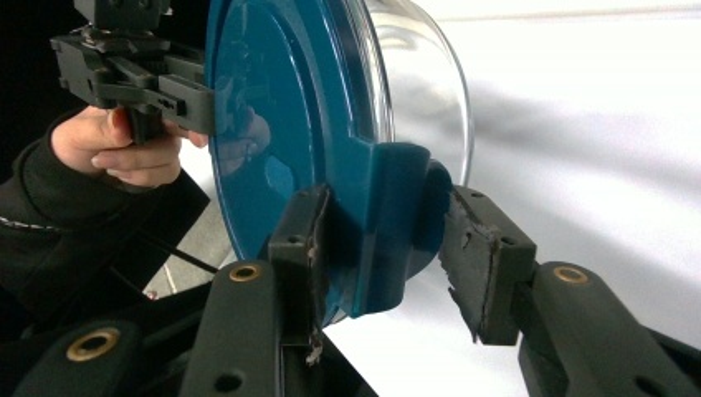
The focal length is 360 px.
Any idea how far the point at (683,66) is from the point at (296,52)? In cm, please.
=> approximately 19.2cm
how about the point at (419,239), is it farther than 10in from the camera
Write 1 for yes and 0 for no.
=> 0
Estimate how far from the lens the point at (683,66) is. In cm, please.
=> approximately 17.4cm
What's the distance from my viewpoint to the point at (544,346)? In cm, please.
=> approximately 6.1cm
